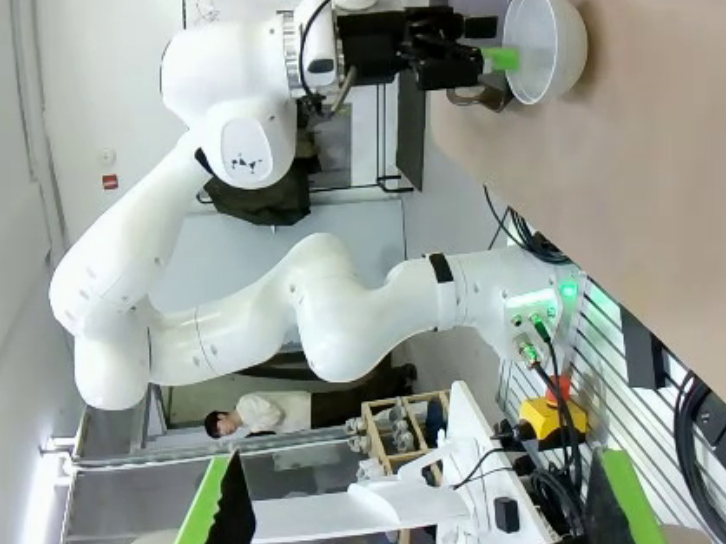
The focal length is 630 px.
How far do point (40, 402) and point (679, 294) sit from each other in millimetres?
4110

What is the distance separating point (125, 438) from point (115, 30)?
2783 millimetres

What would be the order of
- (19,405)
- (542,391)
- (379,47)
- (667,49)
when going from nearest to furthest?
(667,49), (379,47), (542,391), (19,405)

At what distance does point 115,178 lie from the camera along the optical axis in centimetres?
411.5

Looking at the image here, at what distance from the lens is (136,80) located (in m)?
3.872

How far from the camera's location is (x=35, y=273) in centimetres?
371.2

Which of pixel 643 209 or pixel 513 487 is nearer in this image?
pixel 643 209

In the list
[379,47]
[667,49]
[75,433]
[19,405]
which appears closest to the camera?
[667,49]

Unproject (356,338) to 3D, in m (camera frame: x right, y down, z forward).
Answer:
(-0.009, 0.090, 0.859)

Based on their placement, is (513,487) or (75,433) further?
(75,433)

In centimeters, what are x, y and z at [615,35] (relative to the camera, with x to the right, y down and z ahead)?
(21.1, -20.2, 47.8)

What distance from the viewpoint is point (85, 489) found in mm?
3771

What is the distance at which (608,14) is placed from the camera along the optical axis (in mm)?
482

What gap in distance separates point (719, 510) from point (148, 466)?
3998mm

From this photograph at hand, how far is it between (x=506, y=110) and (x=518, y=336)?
1.249 feet

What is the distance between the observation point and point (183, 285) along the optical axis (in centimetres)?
494.1

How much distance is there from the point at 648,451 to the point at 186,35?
727 millimetres

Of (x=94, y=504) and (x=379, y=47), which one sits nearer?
(x=379, y=47)

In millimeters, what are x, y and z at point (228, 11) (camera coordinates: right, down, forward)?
(-904, -1710, 3855)

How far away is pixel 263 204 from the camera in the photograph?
181.23 inches

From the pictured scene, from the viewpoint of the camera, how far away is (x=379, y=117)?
4.718m

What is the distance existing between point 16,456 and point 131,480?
0.860 meters

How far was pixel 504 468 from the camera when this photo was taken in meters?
1.053
